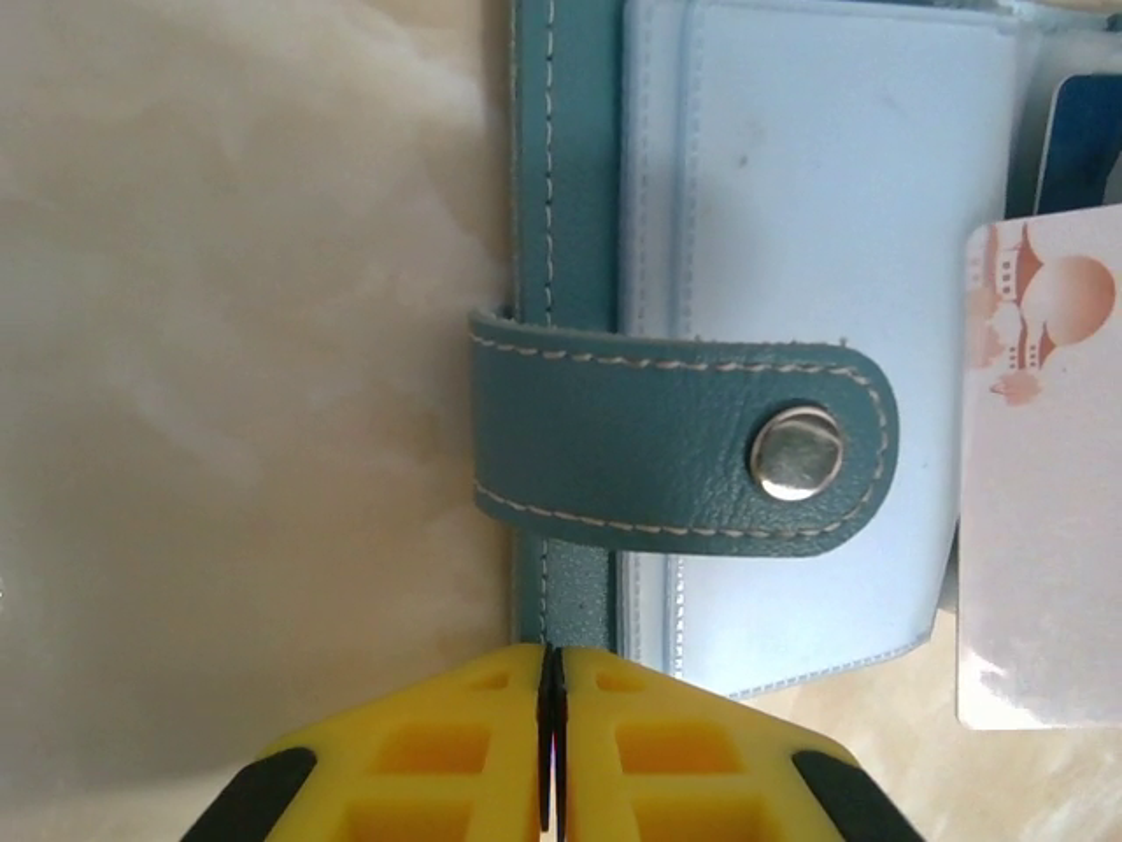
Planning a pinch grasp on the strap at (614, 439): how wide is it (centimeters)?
about 2.1 cm
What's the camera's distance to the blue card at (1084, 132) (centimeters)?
about 10.0 cm
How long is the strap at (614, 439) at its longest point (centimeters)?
about 4.4 cm
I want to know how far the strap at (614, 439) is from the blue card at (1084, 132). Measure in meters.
about 0.090 m
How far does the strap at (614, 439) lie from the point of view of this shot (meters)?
about 0.068 m
